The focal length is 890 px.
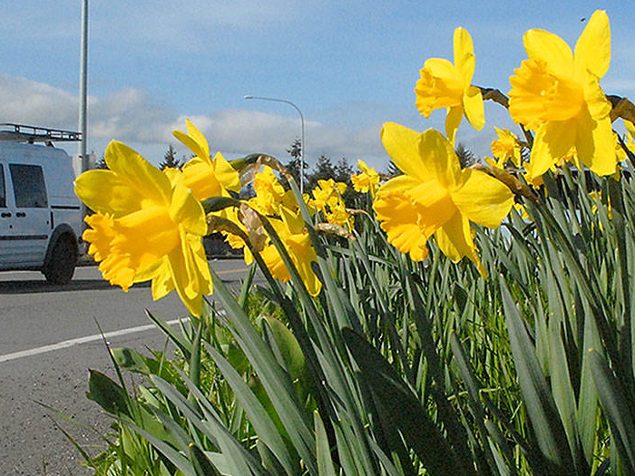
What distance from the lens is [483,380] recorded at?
219cm

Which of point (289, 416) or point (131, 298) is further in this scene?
point (131, 298)

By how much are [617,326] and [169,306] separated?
8.42 metres

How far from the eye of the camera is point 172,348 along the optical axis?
18.0 feet

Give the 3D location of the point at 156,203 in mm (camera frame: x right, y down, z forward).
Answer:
(-197, -42, 1103)

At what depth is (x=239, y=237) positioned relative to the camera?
3.77 feet

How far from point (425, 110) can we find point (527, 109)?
0.43 metres

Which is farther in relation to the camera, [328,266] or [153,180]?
[328,266]

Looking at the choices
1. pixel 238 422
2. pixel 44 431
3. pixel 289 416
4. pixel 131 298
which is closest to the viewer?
pixel 289 416

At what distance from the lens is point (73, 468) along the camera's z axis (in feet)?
10.4

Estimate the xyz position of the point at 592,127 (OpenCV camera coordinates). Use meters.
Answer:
(0.36, -0.14, 1.13)

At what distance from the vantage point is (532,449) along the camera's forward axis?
91cm

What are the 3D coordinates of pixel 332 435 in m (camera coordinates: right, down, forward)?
(0.03, 0.38, 1.69)

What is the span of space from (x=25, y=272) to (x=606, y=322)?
14.8 meters

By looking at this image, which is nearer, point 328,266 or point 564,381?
point 564,381

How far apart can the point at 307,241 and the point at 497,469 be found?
1.45ft

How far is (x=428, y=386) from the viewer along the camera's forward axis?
1.76 meters

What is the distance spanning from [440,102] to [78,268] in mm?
16175

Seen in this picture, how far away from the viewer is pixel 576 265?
1078 mm

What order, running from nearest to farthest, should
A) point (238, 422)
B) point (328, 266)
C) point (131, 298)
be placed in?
point (328, 266) → point (238, 422) → point (131, 298)

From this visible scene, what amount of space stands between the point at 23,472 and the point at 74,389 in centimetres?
148

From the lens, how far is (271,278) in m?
1.07

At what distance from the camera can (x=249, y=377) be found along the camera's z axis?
7.09 feet
